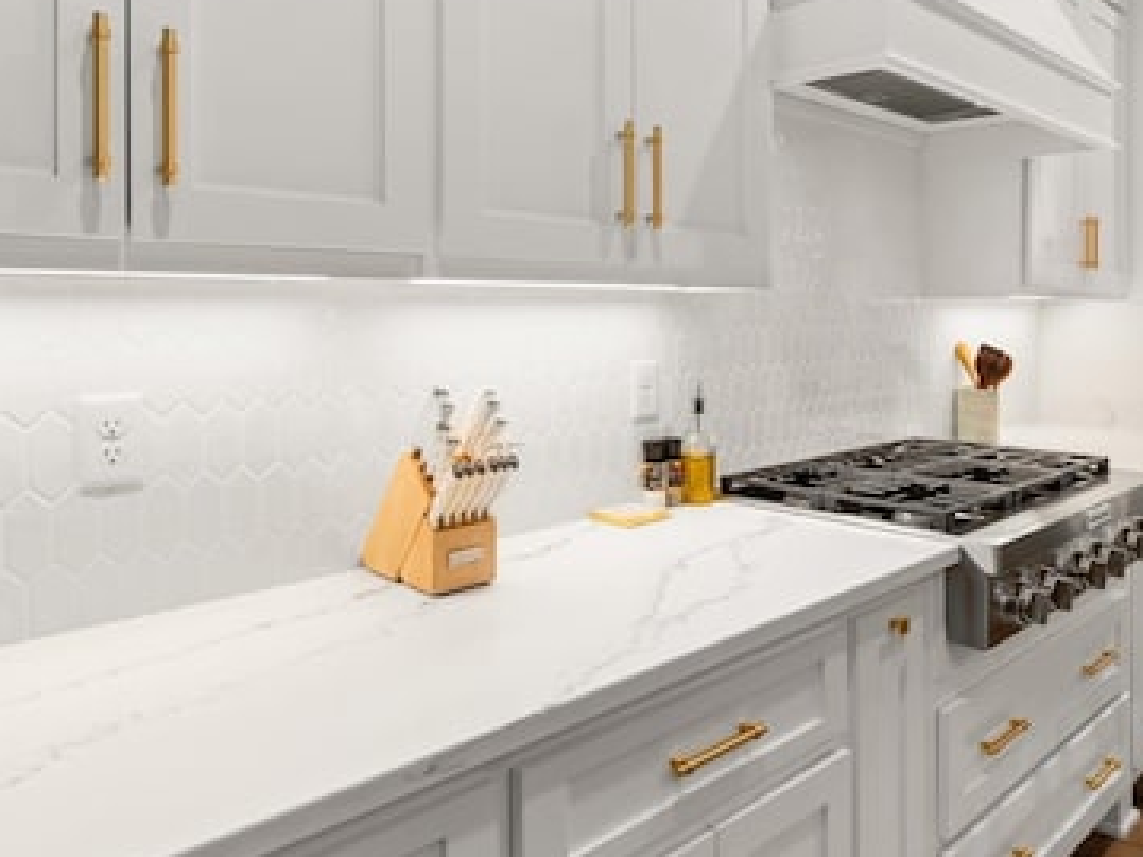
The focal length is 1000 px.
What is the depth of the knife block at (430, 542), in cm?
144.6
